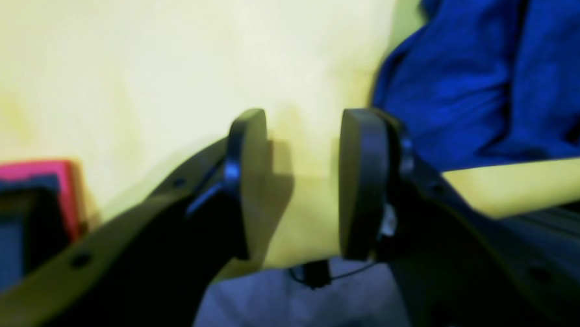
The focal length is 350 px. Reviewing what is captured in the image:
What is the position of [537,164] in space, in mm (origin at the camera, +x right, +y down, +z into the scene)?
(148, 0, 201)

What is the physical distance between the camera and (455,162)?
181mm

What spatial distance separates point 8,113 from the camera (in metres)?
0.127

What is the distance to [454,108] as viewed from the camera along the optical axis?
0.570ft

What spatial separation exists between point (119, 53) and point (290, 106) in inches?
2.67

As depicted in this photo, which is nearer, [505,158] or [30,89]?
[30,89]

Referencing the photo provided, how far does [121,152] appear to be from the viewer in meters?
0.139

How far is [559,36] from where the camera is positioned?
17.9 cm

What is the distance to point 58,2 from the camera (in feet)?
0.406

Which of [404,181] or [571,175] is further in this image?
[571,175]

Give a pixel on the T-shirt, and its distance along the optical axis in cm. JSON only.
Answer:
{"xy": [573, 34], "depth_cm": 18.1}

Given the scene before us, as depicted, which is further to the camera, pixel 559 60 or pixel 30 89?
pixel 559 60

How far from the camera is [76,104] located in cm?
13.2

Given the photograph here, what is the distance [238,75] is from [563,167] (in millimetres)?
204

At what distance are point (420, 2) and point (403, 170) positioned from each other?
0.367ft

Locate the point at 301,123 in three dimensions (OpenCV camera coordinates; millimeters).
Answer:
(5, -18, 154)

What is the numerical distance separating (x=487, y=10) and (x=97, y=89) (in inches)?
6.97

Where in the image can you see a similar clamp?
(21,216)

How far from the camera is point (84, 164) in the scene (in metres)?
0.137
